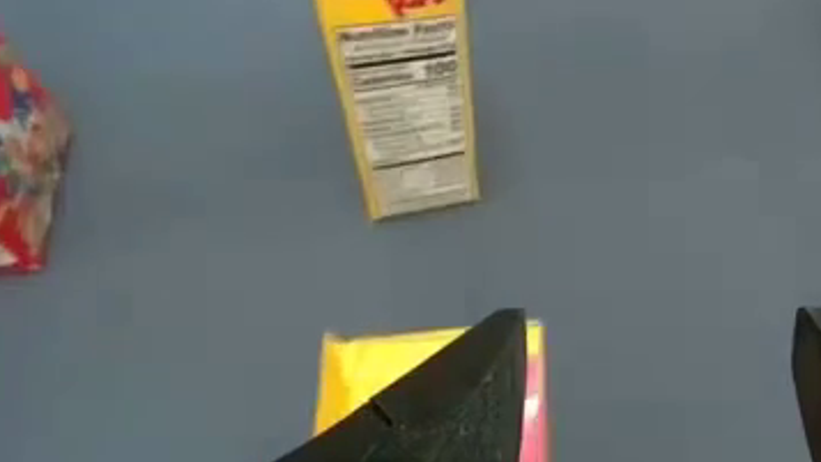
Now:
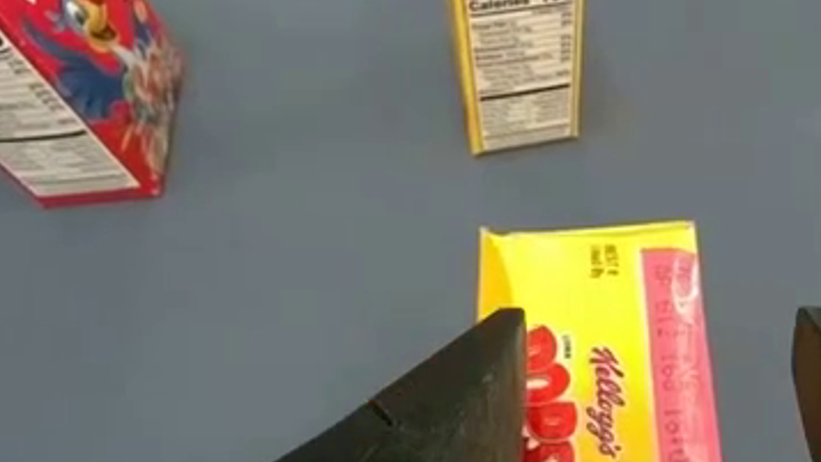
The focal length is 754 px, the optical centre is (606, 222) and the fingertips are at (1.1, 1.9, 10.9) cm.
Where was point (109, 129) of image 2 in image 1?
out of view
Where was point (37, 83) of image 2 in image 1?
out of view
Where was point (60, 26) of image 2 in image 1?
out of view
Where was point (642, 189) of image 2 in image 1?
[546, 250]
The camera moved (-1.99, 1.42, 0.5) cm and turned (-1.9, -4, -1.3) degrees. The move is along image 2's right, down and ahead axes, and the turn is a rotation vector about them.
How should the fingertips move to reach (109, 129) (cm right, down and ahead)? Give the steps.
Match in image 1: out of view, so can't triangulate
Depth ≈ 25.8 cm
Right of the camera ≈ -17.3 cm
Down from the camera ≈ -3.2 cm
Offset = (right, down, depth) - fingertips = (-17.3, -3.2, 25.8) - (1.1, 1.9, 10.9) = (-18.4, -5.1, 14.9) cm
Would closing now pinch that exact spot? no
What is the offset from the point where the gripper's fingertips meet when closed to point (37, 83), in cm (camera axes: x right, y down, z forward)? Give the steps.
Match in image 1: out of view, so can't triangulate
Depth ≈ 22.6 cm
Right of the camera ≈ -17.3 cm
Down from the camera ≈ -4.2 cm
Offset = (right, down, depth) - fingertips = (-17.3, -4.2, 22.6) - (1.1, 1.9, 10.9) = (-18.4, -6.1, 11.7) cm
Would closing now pinch that exact spot? no
